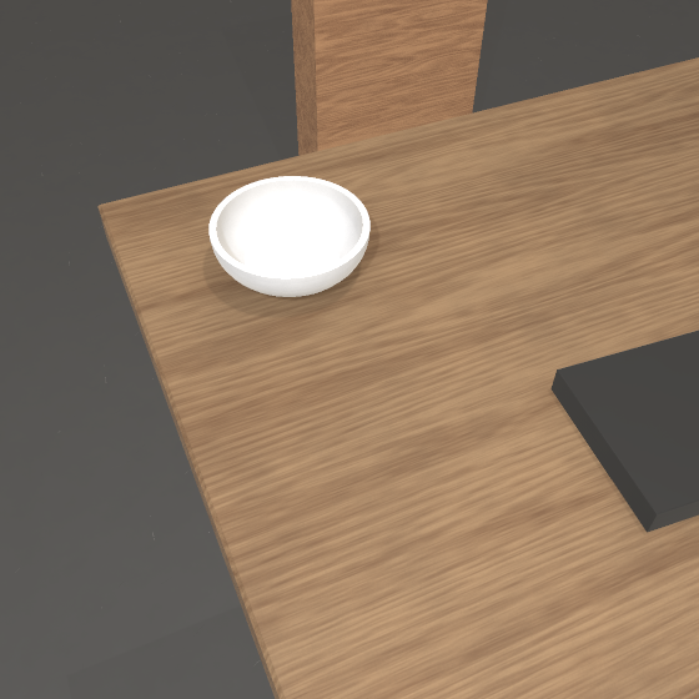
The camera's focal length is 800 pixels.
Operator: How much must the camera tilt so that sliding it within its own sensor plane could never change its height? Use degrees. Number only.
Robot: 42
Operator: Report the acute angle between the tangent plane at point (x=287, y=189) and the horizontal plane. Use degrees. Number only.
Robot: 82
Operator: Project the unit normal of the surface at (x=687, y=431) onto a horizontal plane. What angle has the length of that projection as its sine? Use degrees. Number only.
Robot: 0
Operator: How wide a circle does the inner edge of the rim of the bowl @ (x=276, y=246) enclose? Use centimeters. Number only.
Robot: 8
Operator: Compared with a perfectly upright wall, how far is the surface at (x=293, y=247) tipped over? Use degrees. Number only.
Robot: 90
